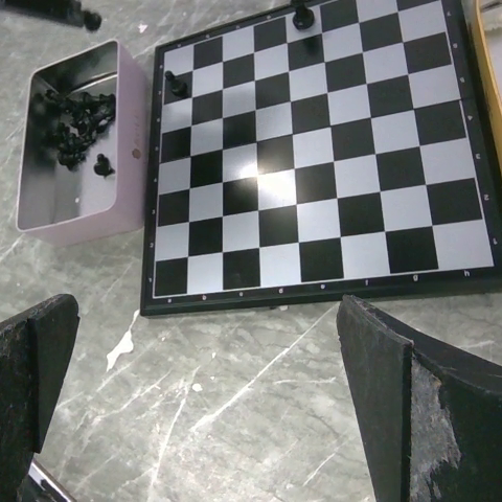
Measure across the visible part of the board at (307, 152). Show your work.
True size ≈ 28.1 cm
Endpoints: (149, 164), (489, 140)
Size in pixels = √((489 - 149)² + (164 - 140)²) = 341 px
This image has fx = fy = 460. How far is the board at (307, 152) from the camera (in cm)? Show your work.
Distance from the camera = focal length · true size / size in pixels = 460 · 28.1 / 341 = 37.9 cm
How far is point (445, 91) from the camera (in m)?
0.34
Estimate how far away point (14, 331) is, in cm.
10.7
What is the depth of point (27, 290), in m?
0.47
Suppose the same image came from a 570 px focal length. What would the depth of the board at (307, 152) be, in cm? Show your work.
Distance from the camera = focal length · true size / size in pixels = 570 · 28.1 / 341 = 47.0 cm
